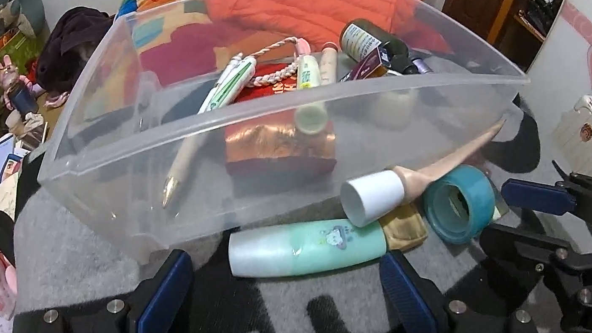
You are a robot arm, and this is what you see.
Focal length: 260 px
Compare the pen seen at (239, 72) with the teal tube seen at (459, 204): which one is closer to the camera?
teal tube
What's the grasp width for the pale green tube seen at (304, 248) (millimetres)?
23
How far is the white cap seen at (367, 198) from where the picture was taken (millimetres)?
101
